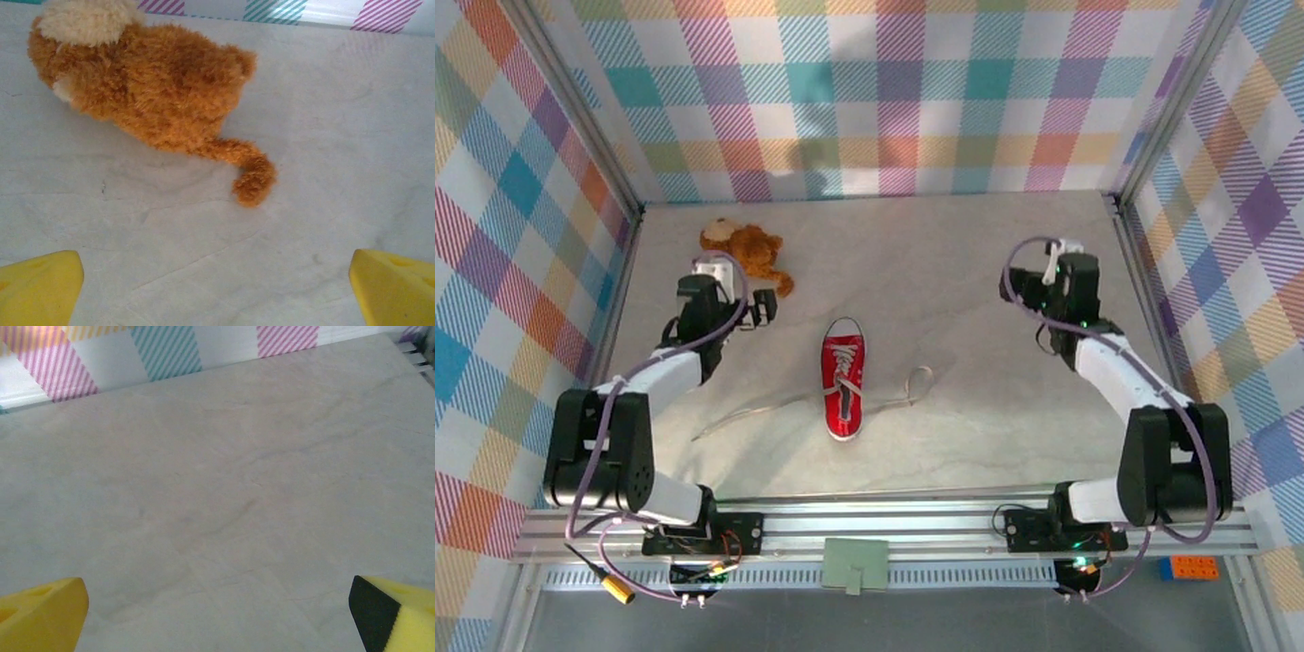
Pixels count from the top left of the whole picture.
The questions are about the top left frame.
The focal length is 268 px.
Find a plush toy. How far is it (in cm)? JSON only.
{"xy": [156, 88], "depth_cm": 18.1}
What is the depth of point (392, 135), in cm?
29.8
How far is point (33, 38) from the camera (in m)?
0.204
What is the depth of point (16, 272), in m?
0.074
